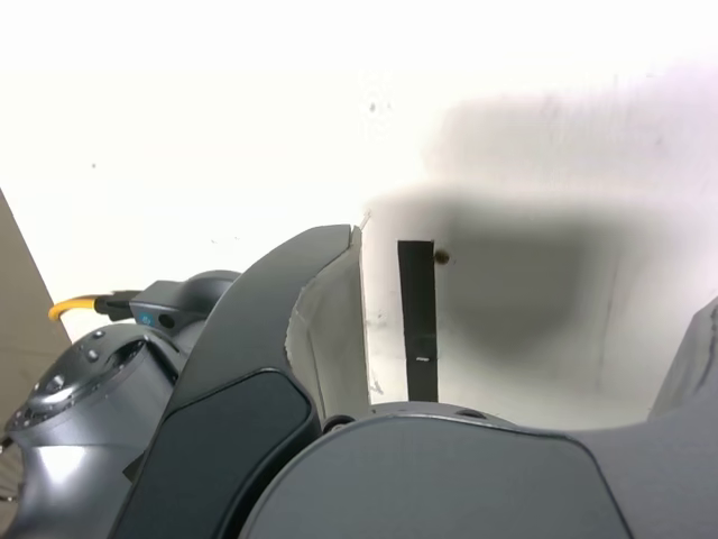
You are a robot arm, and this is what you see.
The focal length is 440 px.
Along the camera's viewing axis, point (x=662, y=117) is 0.19 m out.
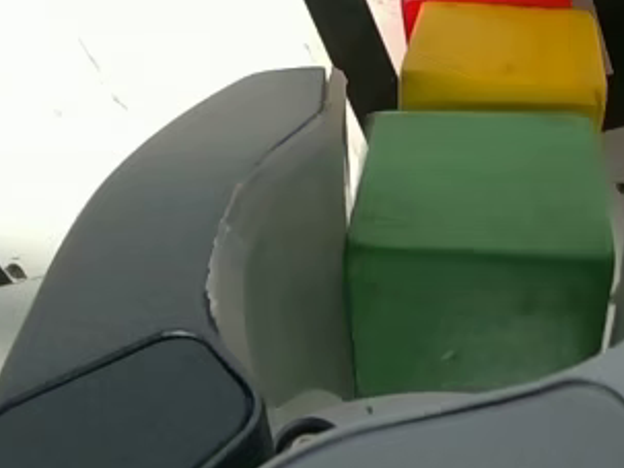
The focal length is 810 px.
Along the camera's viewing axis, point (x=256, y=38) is 0.25 m out.
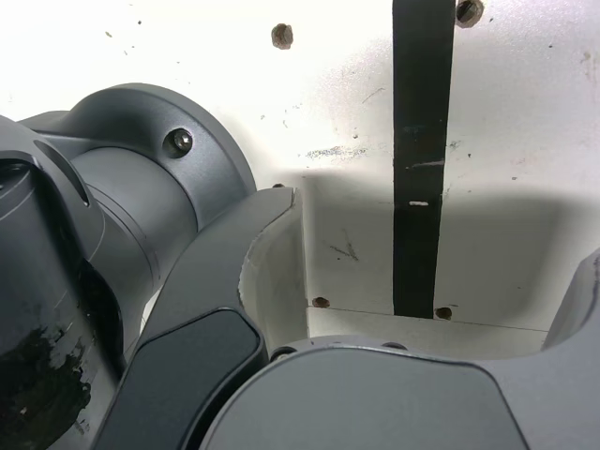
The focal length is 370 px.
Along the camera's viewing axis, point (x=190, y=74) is 0.15 m out.
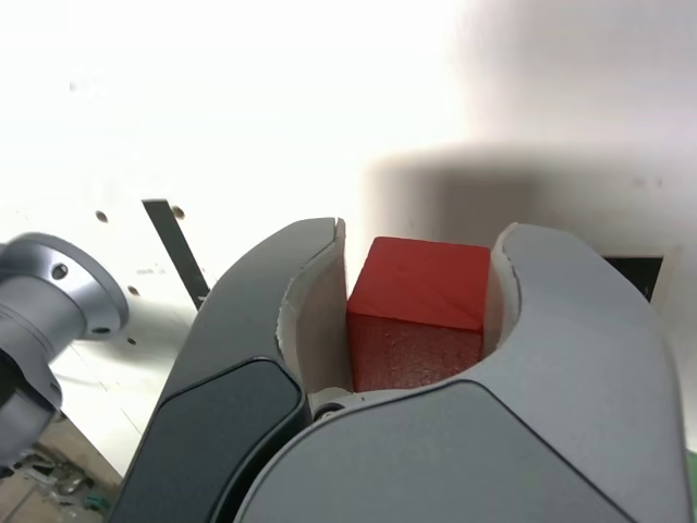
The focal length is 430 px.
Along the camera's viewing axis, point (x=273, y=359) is 0.07 m out.
